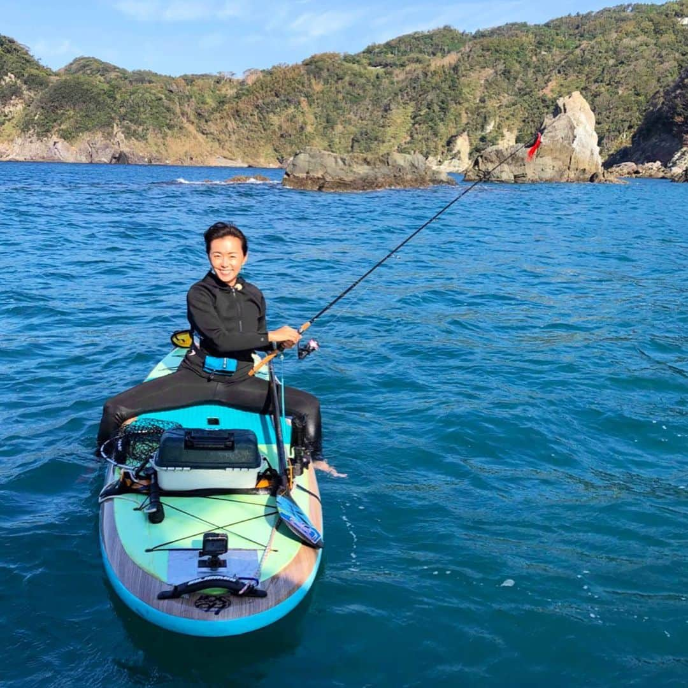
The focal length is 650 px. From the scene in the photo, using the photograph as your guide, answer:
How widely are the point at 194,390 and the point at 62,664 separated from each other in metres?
2.26

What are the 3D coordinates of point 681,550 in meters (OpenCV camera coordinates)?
(2.32, 1.41, 4.46)

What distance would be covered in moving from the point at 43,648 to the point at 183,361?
2461 mm

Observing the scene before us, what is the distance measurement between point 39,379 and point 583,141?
5875cm

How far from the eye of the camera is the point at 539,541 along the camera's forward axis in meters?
4.61

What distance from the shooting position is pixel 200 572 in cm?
356

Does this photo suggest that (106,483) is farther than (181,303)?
No

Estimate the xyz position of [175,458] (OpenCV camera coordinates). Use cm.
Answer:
(-105, 72, 406)

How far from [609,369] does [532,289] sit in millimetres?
4749

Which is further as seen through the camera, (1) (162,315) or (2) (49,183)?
(2) (49,183)

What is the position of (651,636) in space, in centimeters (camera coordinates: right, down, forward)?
(174, 165, 367)

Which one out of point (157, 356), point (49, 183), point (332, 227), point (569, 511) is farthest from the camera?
point (49, 183)

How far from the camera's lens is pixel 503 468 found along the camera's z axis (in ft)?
18.9

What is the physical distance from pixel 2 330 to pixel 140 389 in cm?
524

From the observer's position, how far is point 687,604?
12.9 feet

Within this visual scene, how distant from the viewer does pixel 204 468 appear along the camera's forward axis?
4.09m

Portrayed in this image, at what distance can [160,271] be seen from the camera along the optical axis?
1401 centimetres

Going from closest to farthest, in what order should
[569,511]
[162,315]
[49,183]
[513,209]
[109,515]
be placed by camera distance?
[109,515]
[569,511]
[162,315]
[513,209]
[49,183]

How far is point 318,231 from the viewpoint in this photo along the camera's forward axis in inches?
837

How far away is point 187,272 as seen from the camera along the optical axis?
46.0ft

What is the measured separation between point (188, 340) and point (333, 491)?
1.94 meters

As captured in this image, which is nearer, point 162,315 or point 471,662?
point 471,662

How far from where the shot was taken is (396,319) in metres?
10.5
